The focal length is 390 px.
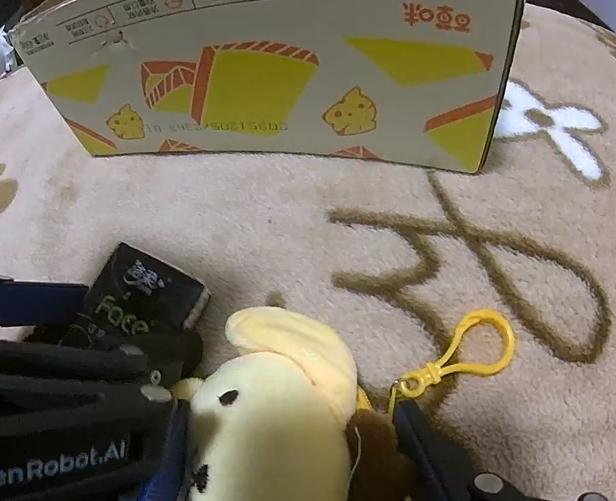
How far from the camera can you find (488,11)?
0.107m

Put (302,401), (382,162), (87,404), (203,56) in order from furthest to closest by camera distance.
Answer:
(382,162), (203,56), (302,401), (87,404)

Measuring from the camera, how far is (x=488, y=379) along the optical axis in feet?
0.404

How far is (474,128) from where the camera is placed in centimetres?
15.5

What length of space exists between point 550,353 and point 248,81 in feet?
0.549

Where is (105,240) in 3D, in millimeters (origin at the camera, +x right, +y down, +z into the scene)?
(-105, -8, 185)

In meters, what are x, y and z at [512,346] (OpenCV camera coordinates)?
(0.075, 0.033, 0.125)

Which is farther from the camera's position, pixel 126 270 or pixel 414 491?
pixel 126 270

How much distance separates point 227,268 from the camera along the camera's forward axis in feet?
0.542

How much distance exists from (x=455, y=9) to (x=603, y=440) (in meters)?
0.164

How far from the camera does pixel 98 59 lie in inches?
6.17

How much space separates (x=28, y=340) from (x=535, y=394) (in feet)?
0.755

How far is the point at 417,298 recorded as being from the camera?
0.145 metres

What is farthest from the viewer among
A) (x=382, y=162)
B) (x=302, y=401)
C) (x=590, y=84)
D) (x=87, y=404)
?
(x=590, y=84)

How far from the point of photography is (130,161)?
218 mm

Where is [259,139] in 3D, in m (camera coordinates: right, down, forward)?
(-0.024, -0.057, 0.193)

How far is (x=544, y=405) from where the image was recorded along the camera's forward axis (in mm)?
114

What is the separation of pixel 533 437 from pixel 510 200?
4.12 inches

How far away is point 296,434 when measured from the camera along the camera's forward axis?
9.1 cm

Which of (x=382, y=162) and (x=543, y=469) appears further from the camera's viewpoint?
(x=382, y=162)

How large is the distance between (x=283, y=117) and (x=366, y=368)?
0.387ft

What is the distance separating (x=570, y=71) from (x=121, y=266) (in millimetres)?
316

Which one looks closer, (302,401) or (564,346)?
(302,401)
